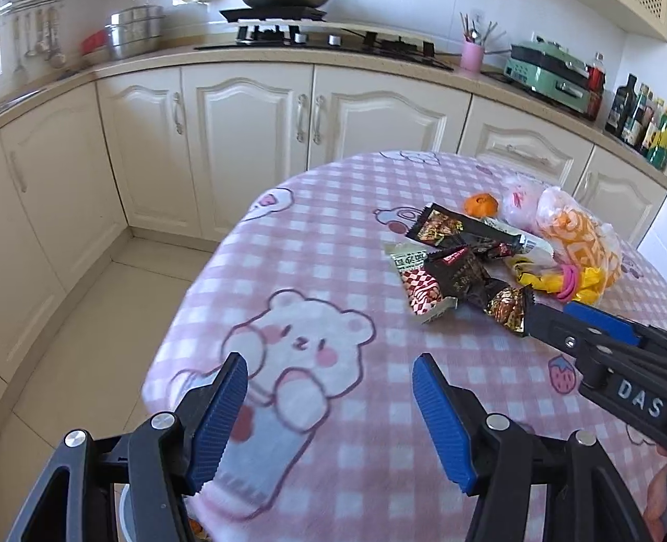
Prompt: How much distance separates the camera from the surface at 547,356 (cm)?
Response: 18.3 cm.

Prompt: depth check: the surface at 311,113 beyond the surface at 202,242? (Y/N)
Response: N.

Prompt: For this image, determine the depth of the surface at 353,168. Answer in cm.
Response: 34.2 cm.

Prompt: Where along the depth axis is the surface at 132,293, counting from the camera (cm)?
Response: 105.7 cm.

